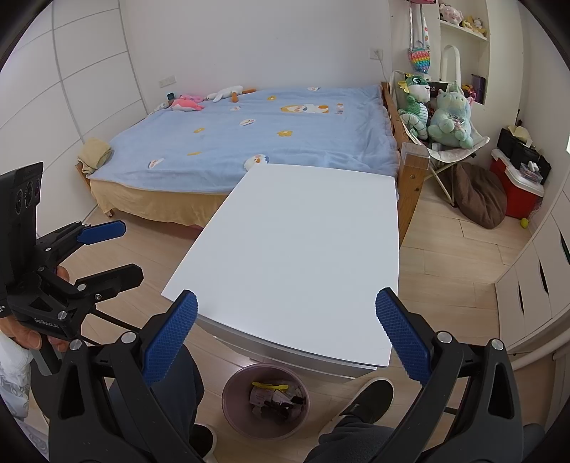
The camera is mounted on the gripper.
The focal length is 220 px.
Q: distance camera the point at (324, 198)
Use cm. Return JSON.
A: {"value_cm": 41.6}
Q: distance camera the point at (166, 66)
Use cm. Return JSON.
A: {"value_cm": 142.3}
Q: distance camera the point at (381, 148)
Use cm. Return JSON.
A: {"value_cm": 56.4}
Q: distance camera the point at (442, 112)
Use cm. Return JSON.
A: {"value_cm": 80.5}
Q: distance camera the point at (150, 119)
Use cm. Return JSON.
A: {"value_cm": 134.1}
